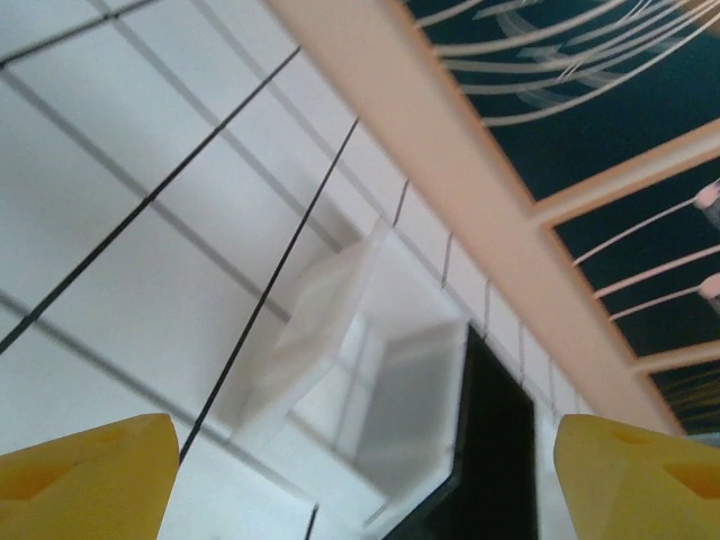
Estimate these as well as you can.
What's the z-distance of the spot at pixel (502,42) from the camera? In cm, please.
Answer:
~45 cm
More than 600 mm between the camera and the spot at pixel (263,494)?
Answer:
no
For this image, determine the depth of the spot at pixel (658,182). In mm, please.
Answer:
~511 mm
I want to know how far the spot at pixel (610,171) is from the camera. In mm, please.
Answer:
~514 mm
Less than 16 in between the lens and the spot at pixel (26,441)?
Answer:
yes
